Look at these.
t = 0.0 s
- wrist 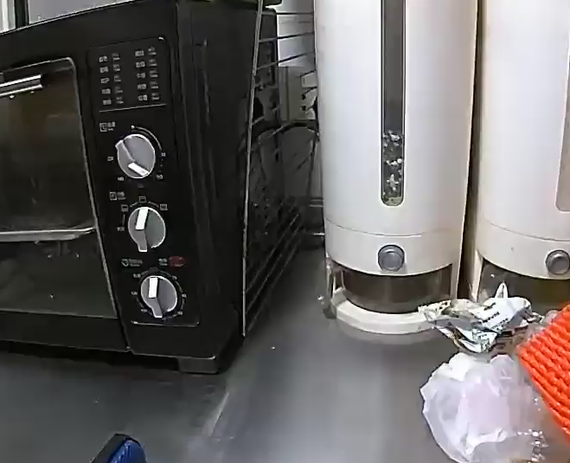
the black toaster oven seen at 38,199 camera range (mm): 480
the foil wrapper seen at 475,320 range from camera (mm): 438
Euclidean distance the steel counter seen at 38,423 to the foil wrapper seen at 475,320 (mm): 424
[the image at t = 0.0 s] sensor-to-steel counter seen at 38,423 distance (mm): 455
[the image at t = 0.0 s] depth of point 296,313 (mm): 619
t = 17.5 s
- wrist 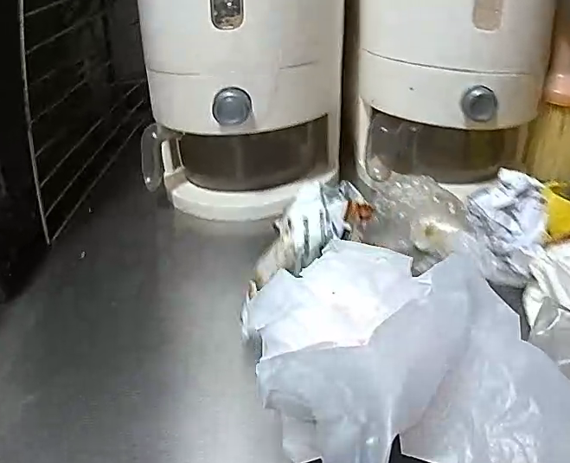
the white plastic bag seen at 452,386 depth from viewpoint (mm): 118
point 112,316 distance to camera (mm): 320
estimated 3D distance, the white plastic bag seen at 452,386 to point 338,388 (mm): 35
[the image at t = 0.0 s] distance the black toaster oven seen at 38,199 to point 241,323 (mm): 249
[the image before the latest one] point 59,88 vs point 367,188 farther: point 367,188
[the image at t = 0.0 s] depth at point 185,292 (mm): 479
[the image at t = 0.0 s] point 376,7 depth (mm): 439
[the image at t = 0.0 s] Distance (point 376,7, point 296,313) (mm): 352
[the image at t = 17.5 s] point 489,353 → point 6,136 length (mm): 332
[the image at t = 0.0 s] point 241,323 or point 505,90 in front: point 505,90
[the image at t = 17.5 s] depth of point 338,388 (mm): 101
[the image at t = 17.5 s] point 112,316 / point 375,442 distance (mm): 259
